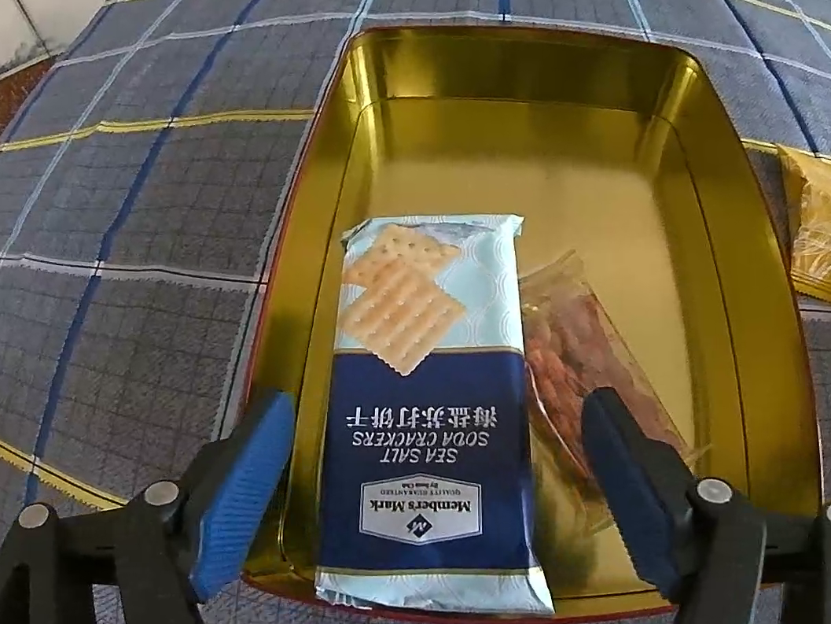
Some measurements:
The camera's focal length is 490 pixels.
1. Looking at the tin near x=716, y=174, would the crackers have to come closer to the camera or go farther from it to end up there?
Farther
2. Keeping the tin near x=716, y=174 where it is, which way must the crackers be moved to reach it, right or left?
Right
3. With the gripper fingers opening to 0.04 m, is the crackers narrow enough to fit between them?
No
4. Should the crackers go down or up in the frame in order to reach the tin near x=716, y=174?
Up
